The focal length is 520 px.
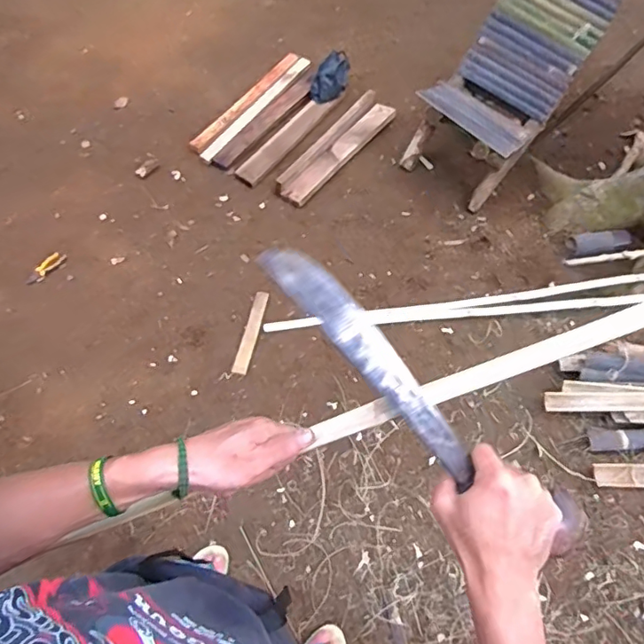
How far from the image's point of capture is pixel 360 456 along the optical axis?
1.590m

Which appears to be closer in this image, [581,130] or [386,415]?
[386,415]

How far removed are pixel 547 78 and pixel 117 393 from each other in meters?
1.902

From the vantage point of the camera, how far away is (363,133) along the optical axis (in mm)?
2289

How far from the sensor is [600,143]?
96.41 inches

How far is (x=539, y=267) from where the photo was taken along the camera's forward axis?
2011 millimetres

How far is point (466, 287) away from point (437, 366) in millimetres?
350

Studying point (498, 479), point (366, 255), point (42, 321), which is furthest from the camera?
point (366, 255)

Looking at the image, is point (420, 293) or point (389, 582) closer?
point (389, 582)

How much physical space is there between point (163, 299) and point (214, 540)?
2.739 feet

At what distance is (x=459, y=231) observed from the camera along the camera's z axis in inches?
83.46

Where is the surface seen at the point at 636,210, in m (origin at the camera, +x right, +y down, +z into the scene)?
(1.198, -0.424, 1.998)

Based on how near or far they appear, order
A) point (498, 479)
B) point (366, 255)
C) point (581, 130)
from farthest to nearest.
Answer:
point (581, 130) → point (366, 255) → point (498, 479)

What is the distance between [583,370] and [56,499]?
5.383 feet

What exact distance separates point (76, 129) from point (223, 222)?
82.2cm

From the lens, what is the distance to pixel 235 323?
1809mm

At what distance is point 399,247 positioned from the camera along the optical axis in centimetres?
203.2

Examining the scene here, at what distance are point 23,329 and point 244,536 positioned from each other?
1010 millimetres

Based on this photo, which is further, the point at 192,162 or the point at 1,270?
the point at 192,162

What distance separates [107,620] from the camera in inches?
14.25

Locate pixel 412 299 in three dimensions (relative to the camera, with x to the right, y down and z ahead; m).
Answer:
(0.330, -0.082, 1.903)

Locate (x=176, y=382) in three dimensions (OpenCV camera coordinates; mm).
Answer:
(-469, 195, 1685)

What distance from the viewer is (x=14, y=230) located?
6.422ft
